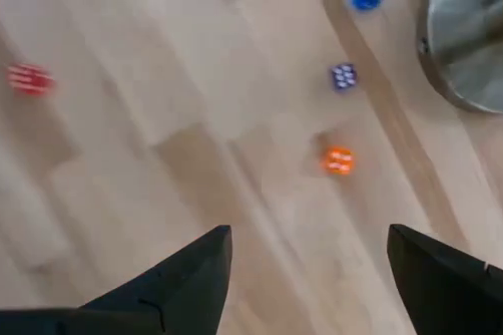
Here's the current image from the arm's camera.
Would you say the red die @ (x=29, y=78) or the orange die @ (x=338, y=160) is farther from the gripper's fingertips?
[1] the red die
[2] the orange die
[1] the red die
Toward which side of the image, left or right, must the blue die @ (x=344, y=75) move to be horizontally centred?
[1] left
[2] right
[1] left
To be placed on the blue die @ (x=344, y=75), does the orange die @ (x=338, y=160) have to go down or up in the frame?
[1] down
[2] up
[2] up
